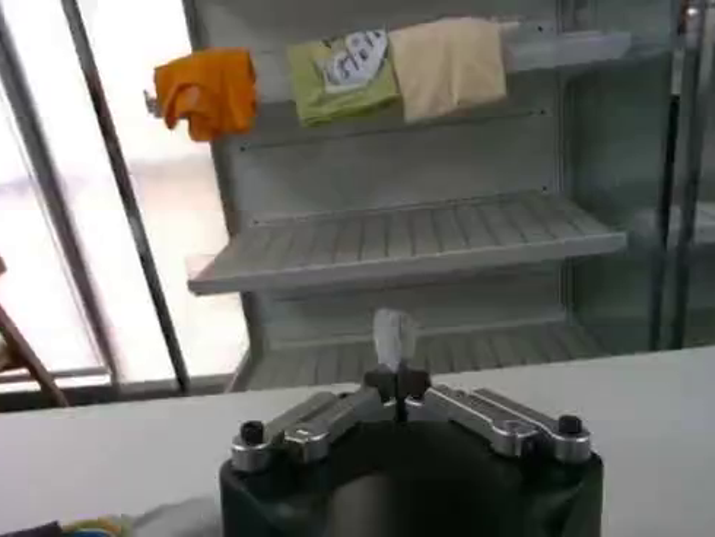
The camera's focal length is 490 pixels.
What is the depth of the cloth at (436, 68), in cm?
86.3
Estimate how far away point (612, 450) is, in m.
0.352
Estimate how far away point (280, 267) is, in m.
1.020
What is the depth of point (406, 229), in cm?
115.2
